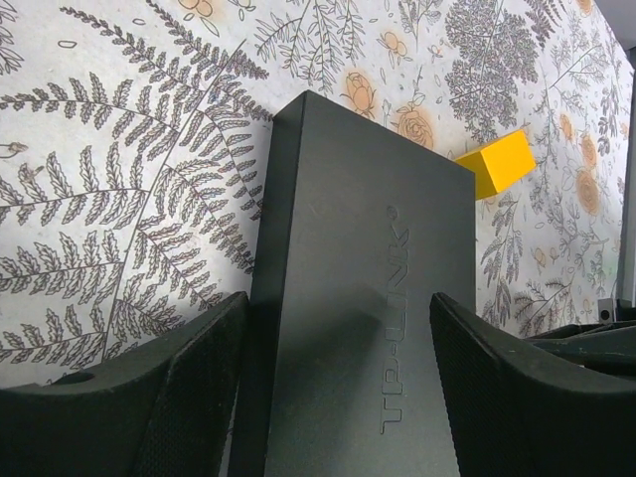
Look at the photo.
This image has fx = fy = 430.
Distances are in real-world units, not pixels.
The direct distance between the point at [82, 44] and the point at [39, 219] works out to 59 mm.
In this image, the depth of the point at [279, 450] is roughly 125 mm.
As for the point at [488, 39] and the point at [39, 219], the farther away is the point at [488, 39].
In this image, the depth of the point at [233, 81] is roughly 169 mm.
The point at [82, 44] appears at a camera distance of 141 mm.
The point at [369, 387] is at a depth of 147 mm.
